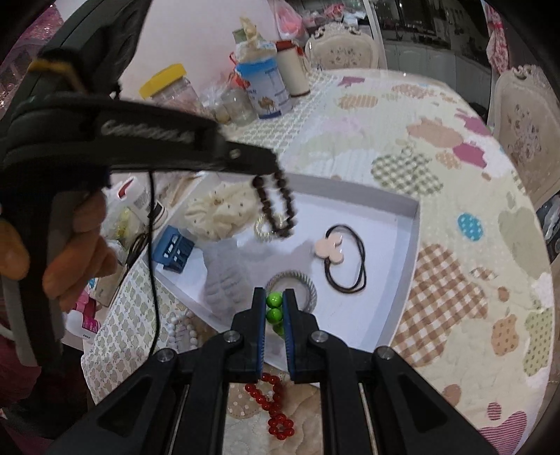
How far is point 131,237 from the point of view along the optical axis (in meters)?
0.382

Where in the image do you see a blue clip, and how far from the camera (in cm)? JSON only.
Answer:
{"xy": [174, 250], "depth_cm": 28.0}

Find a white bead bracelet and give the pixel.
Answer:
[182, 331]

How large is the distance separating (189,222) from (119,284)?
209 millimetres

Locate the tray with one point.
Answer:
(415, 224)

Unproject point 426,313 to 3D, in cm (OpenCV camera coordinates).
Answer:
(15.0, 7.1, 15.6)

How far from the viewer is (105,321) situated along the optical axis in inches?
11.52

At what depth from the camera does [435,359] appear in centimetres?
12.8

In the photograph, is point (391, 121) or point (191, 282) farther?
point (391, 121)

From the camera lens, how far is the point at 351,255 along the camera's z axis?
0.719 feet

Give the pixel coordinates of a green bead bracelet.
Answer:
(274,310)

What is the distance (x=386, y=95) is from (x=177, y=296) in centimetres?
65.4

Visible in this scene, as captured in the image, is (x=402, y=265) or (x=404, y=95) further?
(x=404, y=95)

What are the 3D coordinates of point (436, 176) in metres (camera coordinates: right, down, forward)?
(0.245, -0.093, 0.234)

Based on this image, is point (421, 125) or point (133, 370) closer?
point (133, 370)

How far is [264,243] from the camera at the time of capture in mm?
268

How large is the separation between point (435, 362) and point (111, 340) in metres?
0.450

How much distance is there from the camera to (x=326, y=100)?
478 mm

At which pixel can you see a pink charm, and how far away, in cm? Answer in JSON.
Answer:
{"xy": [325, 248], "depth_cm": 22.7}

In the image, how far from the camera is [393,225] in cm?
22.0

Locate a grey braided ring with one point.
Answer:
(308, 285)

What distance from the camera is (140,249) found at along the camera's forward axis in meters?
0.363

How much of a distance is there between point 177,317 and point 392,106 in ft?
1.968
